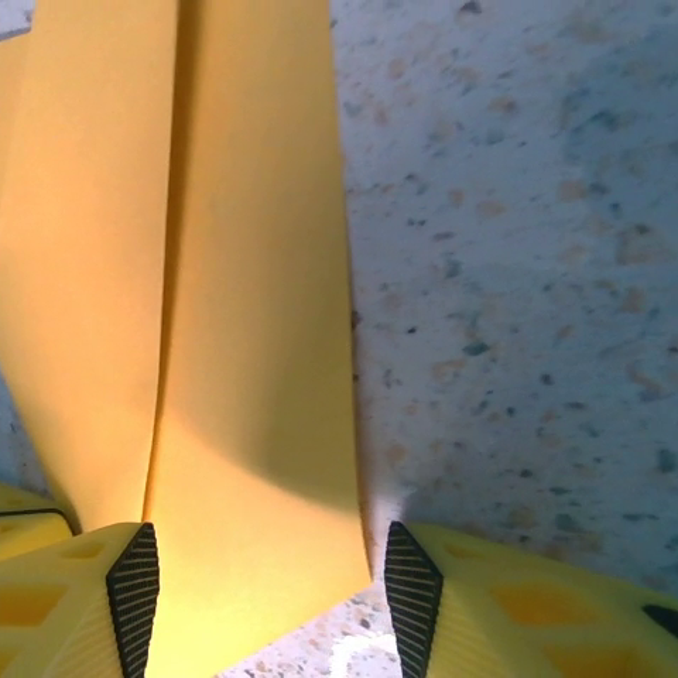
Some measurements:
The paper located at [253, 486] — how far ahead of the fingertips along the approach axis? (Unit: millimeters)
17 millimeters
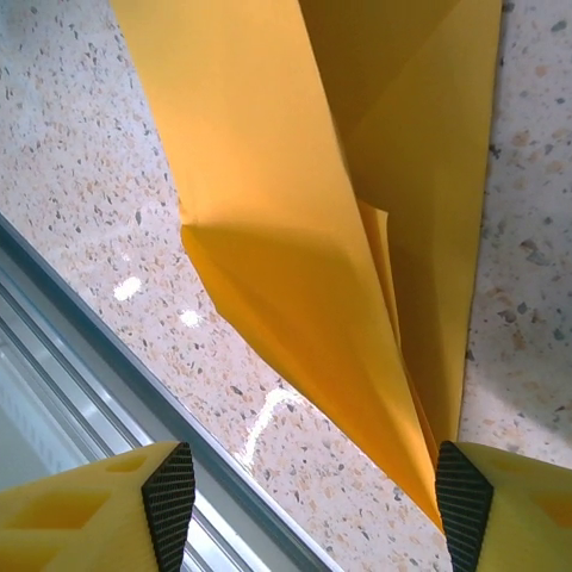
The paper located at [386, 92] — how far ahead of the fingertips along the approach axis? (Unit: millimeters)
41 millimeters
